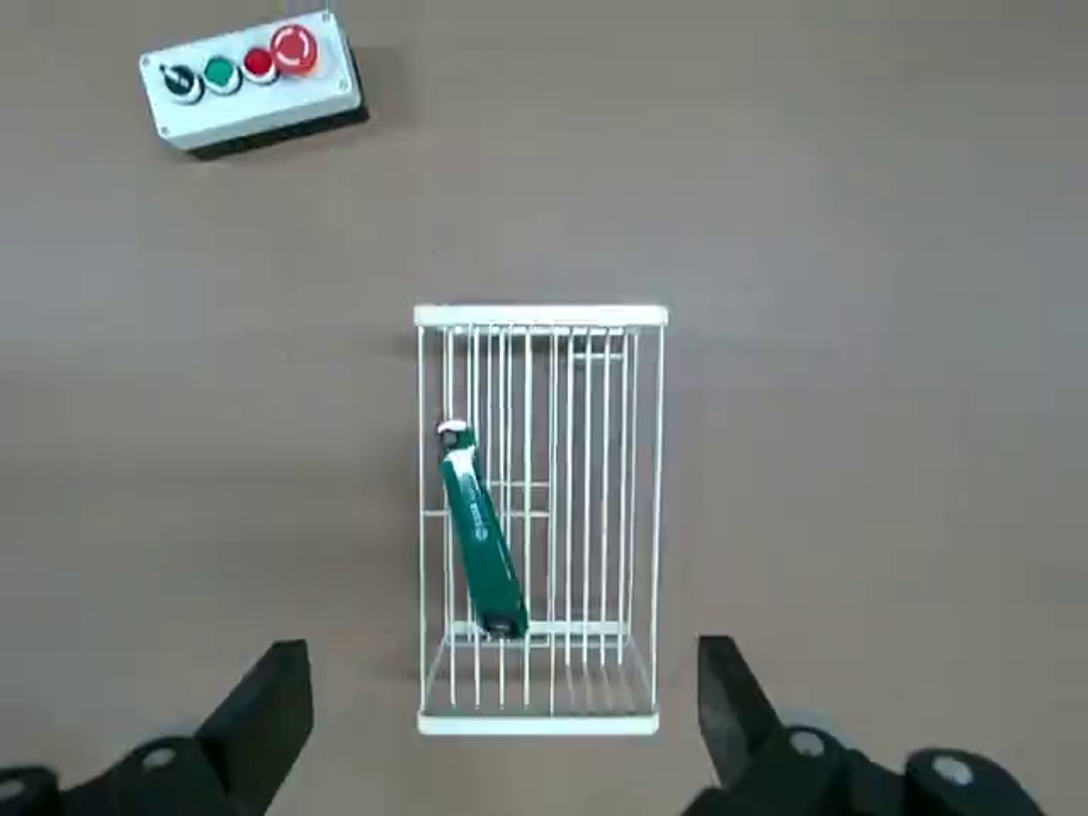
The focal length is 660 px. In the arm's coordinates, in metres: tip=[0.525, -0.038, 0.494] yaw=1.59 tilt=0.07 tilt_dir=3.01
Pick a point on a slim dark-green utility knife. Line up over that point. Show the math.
Slim dark-green utility knife: pixel (497, 595)
Going straight down, the gripper lands at: (534, 442)
Error right in the image ~ -0.026 m
Error up in the image ~ -0.094 m
Image right, in the arm's axes = (cos(yaw), sin(yaw)) = (cos(1.59), sin(1.59)) = (-0.019, 1.000)
Image up, in the arm's axes = (-sin(yaw), cos(yaw)) = (-1.000, -0.019)
Move = error right * image right + error up * image up = -0.026 * (-0.019, 1.000) + (-0.094) * (-1.000, -0.019) = (0.094, -0.024) m
New position = tip + move = (0.525, -0.038) + (0.094, -0.024) = (0.619, -0.062) m
Length of the move = sqrt(0.094**2 + (-0.024)**2) = 0.097 m
Lined up before the move (within 0.02 m)? 0.097 >= 0.02, so no
